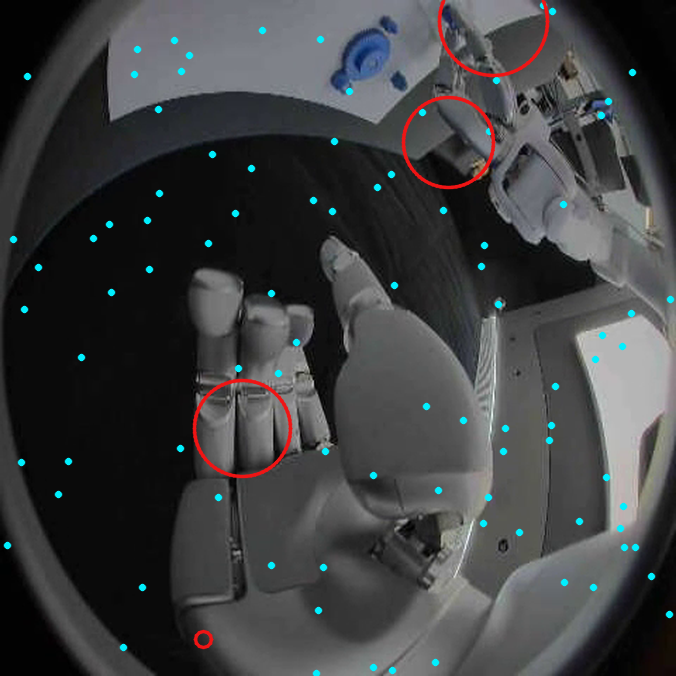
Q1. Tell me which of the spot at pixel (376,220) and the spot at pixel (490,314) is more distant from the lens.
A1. The spot at pixel (490,314).

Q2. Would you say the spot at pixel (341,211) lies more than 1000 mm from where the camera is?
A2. No.

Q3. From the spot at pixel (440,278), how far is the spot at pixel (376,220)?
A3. 746 mm.

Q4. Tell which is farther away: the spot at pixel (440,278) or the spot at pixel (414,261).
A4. The spot at pixel (440,278).

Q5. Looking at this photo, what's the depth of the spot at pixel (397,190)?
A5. 1070 mm.

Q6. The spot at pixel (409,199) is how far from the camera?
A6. 1144 mm.

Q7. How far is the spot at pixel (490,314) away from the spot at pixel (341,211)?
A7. 2403 mm.

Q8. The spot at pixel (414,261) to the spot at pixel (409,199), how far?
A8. 378 mm.

